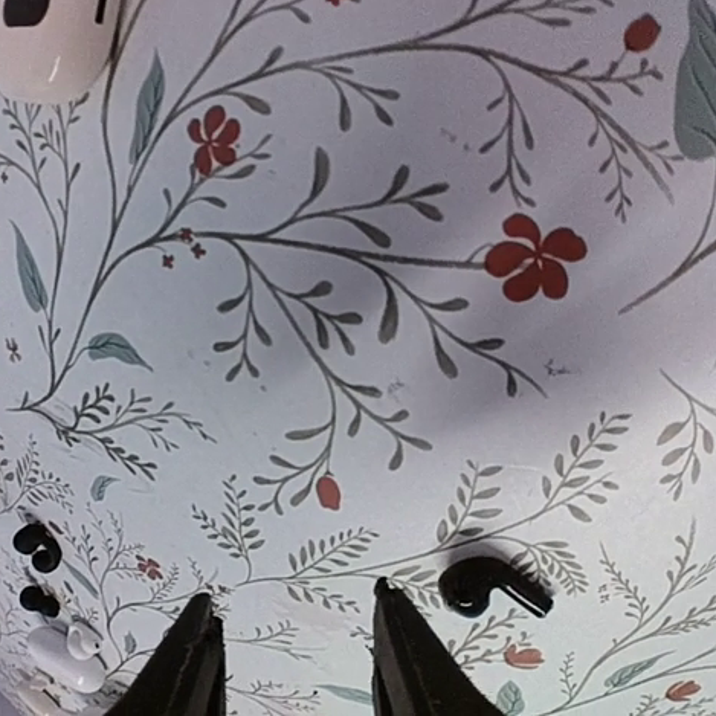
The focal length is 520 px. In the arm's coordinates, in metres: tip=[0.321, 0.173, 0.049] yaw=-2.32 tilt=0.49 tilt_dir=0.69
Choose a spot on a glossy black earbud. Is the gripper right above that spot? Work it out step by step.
Glossy black earbud: at (466, 585)
Spot straight below the gripper: (373, 494)
Error right in the picture ≈ 0.029 m
Error up in the picture ≈ -0.021 m
Picture right, in the arm's axes = (cos(yaw), sin(yaw)) = (cos(-2.32), sin(-2.32)) = (-0.681, -0.732)
Picture up, in the arm's axes = (-sin(yaw), cos(yaw)) = (0.732, -0.681)
Move = error right × picture right + error up × picture up = 0.029 × (-0.681, -0.732) + (-0.021) × (0.732, -0.681) = (-0.035, -0.007) m
New position = tip + move = (0.321, 0.173) + (-0.035, -0.007) = (0.286, 0.166) m
Distance to move = √((-0.035)² + (-0.007)²) = 0.036 m
Lined up (within 0.02 m)? 0.036 ≥ 0.02, so no
